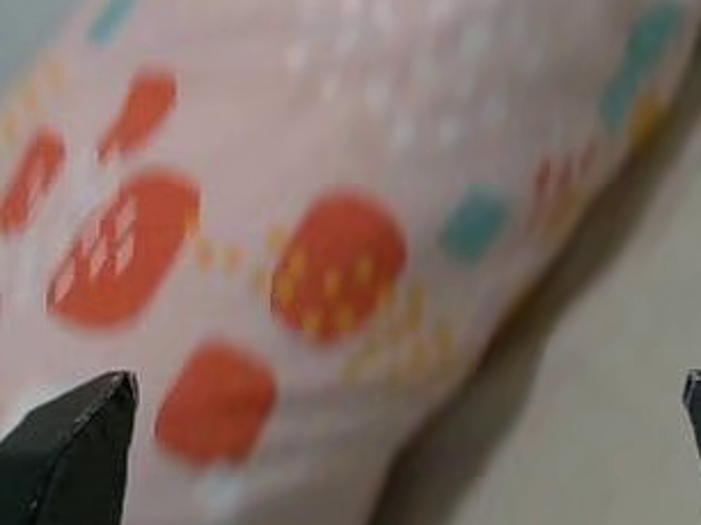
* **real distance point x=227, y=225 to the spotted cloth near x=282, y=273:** 19 mm
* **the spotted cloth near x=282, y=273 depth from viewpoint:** 222 mm
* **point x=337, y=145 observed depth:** 222 mm
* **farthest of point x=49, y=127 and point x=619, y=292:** point x=49, y=127
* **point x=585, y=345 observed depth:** 241 mm
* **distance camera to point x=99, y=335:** 233 mm
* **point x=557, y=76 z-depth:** 237 mm
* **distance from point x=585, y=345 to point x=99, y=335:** 123 mm
